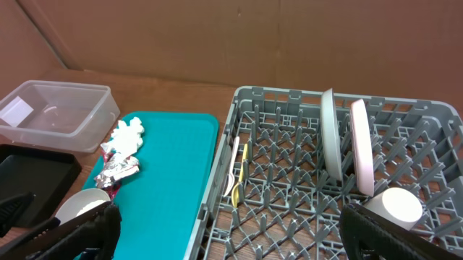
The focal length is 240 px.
left or right the white plate at x=330, y=133 ... Right
the white plate at x=330, y=133 distance along gripper axis ... 11 inches
